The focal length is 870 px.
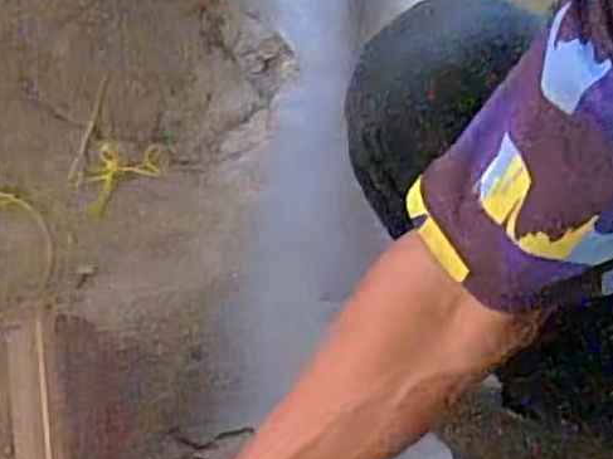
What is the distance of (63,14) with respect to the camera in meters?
0.864

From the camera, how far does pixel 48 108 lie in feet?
2.597

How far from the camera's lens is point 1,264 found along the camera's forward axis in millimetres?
709

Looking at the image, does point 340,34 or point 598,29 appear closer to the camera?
point 598,29

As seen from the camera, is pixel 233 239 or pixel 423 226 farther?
pixel 233 239

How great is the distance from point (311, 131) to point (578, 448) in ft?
1.158

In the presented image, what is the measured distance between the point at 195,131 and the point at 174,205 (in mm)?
82

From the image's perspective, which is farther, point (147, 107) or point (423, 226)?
point (147, 107)

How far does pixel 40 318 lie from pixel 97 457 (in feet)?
0.417

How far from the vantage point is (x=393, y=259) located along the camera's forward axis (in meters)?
0.403

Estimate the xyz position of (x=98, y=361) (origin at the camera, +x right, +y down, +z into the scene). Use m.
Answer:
(-0.166, 0.105, 0.681)

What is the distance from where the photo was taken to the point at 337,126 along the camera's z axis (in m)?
0.800

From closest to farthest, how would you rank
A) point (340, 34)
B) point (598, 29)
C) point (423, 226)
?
1. point (598, 29)
2. point (423, 226)
3. point (340, 34)

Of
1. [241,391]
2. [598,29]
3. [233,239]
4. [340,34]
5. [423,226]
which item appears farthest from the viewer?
[340,34]

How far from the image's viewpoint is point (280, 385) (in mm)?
676

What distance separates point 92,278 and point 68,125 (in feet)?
0.528

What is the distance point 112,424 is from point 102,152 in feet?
0.832

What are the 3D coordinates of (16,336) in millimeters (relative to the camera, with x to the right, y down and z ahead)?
(-234, 86, 685)

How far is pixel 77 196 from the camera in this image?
751 mm

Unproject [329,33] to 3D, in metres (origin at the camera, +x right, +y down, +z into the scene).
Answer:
(0.021, -0.192, 0.857)

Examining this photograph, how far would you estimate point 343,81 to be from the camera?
2.725ft

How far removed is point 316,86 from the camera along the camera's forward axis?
825 millimetres

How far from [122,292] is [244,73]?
25.0 cm
